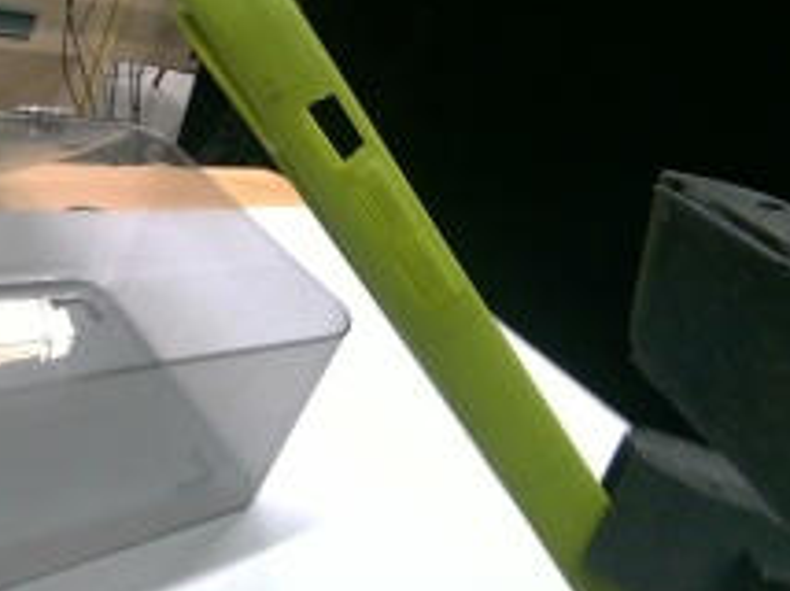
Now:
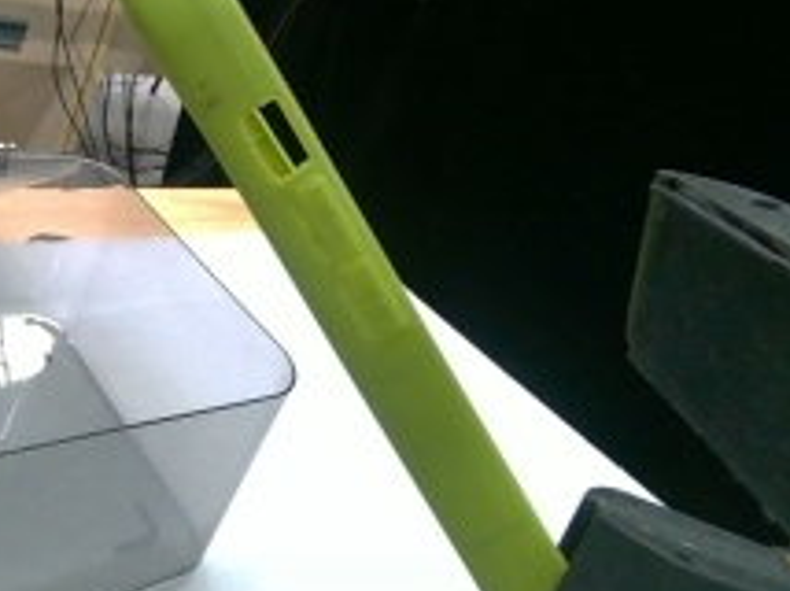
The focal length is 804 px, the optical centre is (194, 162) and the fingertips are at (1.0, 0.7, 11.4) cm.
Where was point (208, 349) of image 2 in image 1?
[260, 303]
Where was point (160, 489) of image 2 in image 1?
[212, 435]
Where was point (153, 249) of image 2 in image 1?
[199, 218]
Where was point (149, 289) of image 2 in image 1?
[196, 254]
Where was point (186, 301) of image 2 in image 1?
[236, 261]
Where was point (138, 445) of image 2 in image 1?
[189, 395]
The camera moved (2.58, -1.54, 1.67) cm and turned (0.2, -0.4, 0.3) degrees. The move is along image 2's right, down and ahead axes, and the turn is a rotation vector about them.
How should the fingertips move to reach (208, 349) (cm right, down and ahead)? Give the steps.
Same point in image 1: (260, 303)
Lens distortion: small
Corrected for the turn = (260, 303) rotated by (-0.2, 0.4, -0.3) degrees = (266, 306)
Disparity in x = 266 - 208 = 58 px
Pixels from centre = 266 - 194 = 72 px
Depth = (focal length * move right - pixels from centre * move ahead) / disparity = (804 * 2.58 - 72 * 1.67) / 58 = (2074.32 - 120.24) / 58 = 1954.08 / 58 = 33.7 cm
Right of the camera = (x - centre x) * depth / focal length = (208 - 194) * 33.7 / 804 = 0.6 cm
Down from the camera = (y - centre y) * depth / focal length = (349 - 162) * 33.7 / 804 = 7.8 cm
Offset = (right, down, depth) - fingertips = (0.6, 7.8, 33.7) - (1.0, 0.7, 11.4) = (-0.4, 7.1, 22.3) cm
Between the fingers? no
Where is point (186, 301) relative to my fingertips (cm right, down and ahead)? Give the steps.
Same point in image 1: (236, 261)
Lens distortion: small
Corrected for the turn = (236, 261) rotated by (-0.2, 0.4, -0.3) degrees = (242, 264)
Disparity in x = 242 - 186 = 56 px
Pixels from centre = 242 - 194 = 48 px
Depth = (focal length * move right - pixels from centre * move ahead) / disparity = (804 * 2.58 - 48 * 1.67) / 56 = (2074.32 - 80.16) / 56 = 1994.16 / 56 = 35.6 cm
Right of the camera = (x - centre x) * depth / focal length = (186 - 194) * 35.6 / 804 = -0.4 cm
Down from the camera = (y - centre y) * depth / focal length = (301 - 162) * 35.6 / 804 = 6.2 cm
Offset = (right, down, depth) - fingertips = (-0.4, 6.2, 35.6) - (1.0, 0.7, 11.4) = (-1.4, 5.5, 24.2) cm
Between the fingers? no
